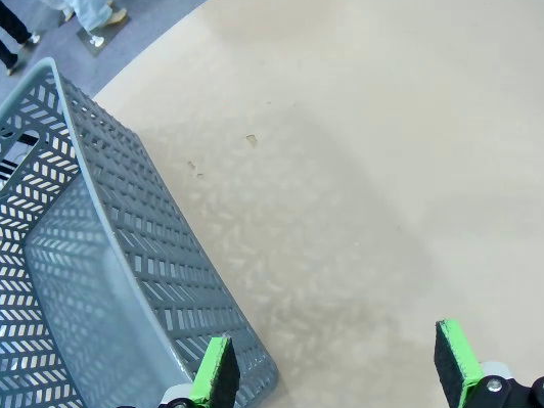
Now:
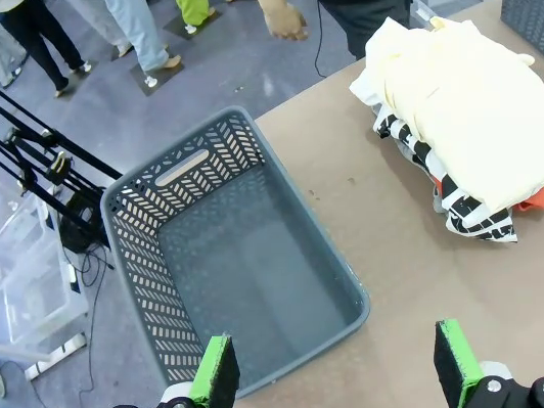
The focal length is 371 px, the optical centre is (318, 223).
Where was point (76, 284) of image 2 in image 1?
hidden
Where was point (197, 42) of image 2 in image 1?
out of view
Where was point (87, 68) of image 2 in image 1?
[35, 39]
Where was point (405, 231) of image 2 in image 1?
[341, 221]
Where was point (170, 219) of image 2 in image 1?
[32, 226]
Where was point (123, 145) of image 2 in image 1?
hidden
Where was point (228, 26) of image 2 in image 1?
out of view
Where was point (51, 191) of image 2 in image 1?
hidden
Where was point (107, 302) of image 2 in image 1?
hidden
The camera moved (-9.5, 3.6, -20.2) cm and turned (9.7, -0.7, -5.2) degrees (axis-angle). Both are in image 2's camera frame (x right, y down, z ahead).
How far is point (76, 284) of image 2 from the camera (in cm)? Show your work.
Same point in image 1: hidden, so can't triangulate
Depth by eye: about 146.6 cm
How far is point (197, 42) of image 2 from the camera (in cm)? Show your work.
Same point in image 1: out of view, so can't triangulate
Depth by eye: about 203.2 cm
